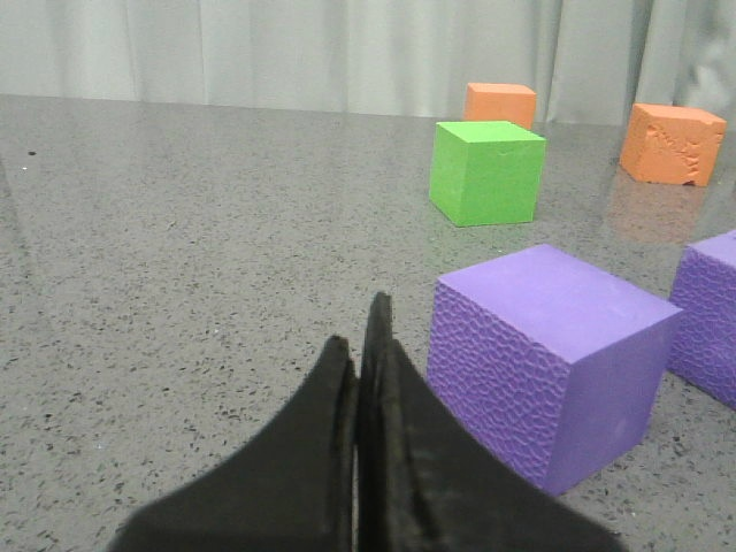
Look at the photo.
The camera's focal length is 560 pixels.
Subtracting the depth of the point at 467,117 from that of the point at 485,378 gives -16.0 inches.
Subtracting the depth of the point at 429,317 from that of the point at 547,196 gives 7.2 inches.
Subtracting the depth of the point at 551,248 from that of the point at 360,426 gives -4.6 inches.
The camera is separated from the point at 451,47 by 27.8 inches.
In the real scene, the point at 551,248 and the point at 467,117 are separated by 15.5 inches, point to point.
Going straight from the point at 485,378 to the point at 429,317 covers 3.8 inches.
